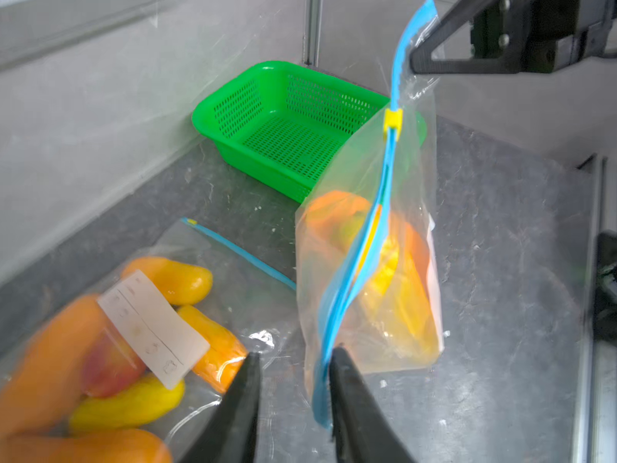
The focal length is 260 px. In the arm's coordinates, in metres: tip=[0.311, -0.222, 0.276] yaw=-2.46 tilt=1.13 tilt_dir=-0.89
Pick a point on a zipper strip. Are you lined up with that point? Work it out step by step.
Zipper strip: pixel (332, 328)
Going straight down, the gripper lands at: (297, 415)
Error right in the image ~ 0.012 m
Error up in the image ~ 0.007 m
Image right, in the arm's axes = (cos(yaw), sin(yaw)) = (cos(-2.46), sin(-2.46)) = (-0.777, -0.630)
Image up, in the arm's axes = (-sin(yaw), cos(yaw)) = (0.630, -0.777)
Move = error right * image right + error up * image up = 0.012 * (-0.777, -0.630) + 0.007 * (0.630, -0.777) = (-0.005, -0.013) m
Target = tip + move = (0.311, -0.222) + (-0.005, -0.013) = (0.306, -0.235) m
Distance to move = sqrt((-0.005)**2 + (-0.013)**2) = 0.014 m
Lined up (within 0.02 m)? 0.014 < 0.02, so yes
